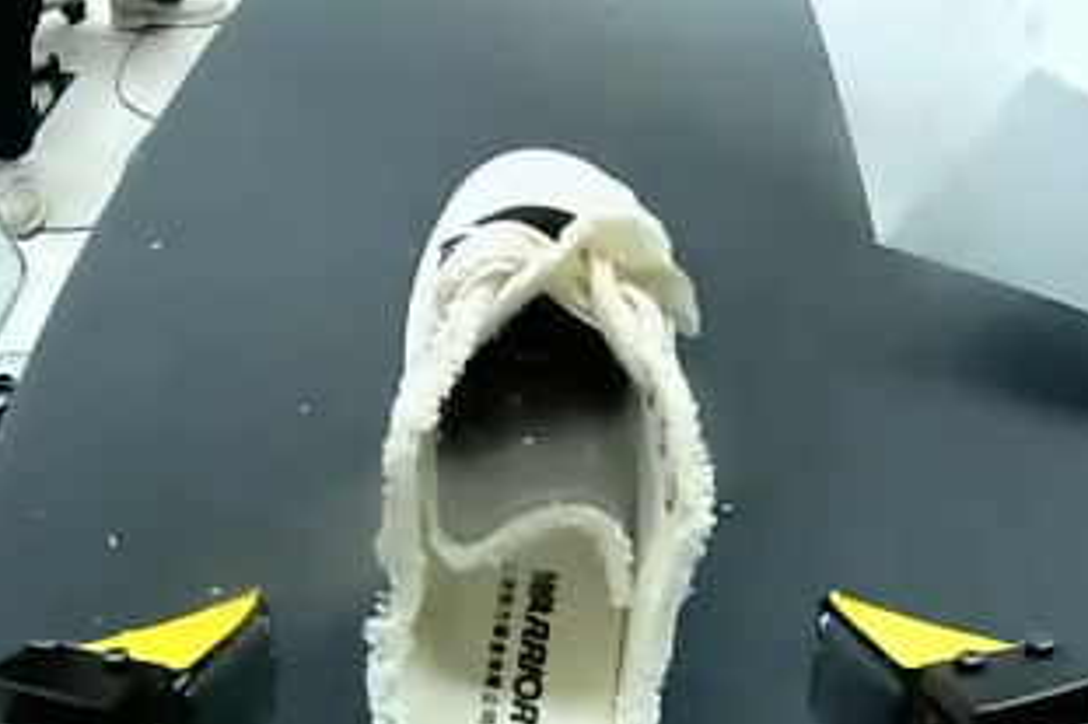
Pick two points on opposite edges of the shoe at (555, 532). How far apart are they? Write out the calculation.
Actual size: about 7.3 cm
Edges: (381, 518), (702, 545)
Size in the image = sqrt((702 - 381)^2 + (545 - 518)^2) = 322 px
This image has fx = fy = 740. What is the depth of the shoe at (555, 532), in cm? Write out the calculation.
Distance = focal length * actual size / size in the image = 740 * 7.3 / 322 = 16.8 cm
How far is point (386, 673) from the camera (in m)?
0.168
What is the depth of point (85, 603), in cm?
20.6
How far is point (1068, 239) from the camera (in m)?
0.338
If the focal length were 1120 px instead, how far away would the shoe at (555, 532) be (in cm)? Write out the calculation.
Distance = focal length * actual size / size in the image = 1120 * 7.3 / 322 = 25.4 cm
